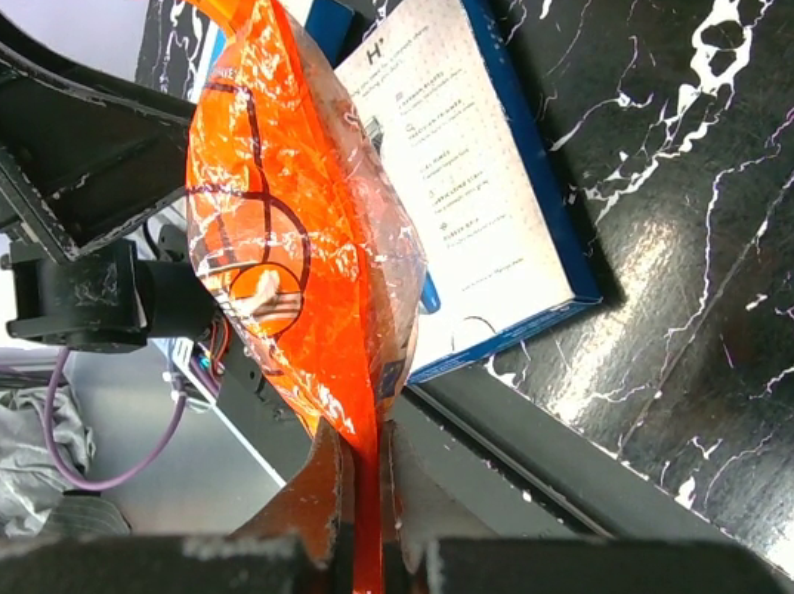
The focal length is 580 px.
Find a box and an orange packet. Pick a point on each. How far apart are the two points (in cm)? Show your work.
Box: at (432, 83), depth ≈ 29.4 cm
Orange packet: at (306, 253), depth ≈ 12.2 cm
Difference across the image ≈ 12.5 cm
Depth difference = 29.4 − 12.2 = 17.2 cm
Straight-line distance = √(difference across the image² + depth difference²) = √(12.5² + 17.2²) = 21.3 cm
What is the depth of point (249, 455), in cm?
47.0
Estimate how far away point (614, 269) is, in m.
0.271
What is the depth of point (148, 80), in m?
0.570
